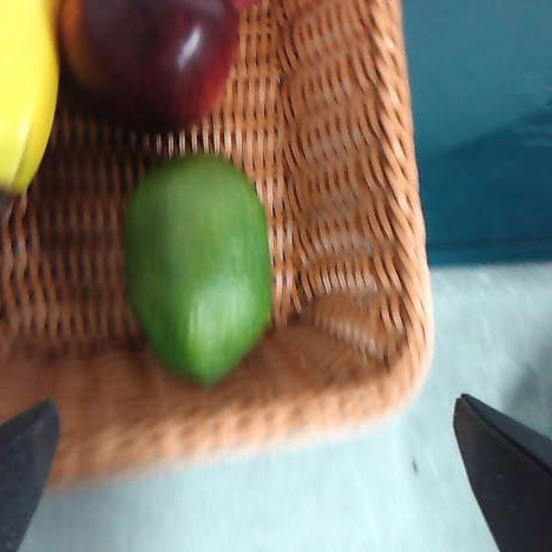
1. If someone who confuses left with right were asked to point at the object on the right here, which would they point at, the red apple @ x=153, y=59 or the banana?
the banana
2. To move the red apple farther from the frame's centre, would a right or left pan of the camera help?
right
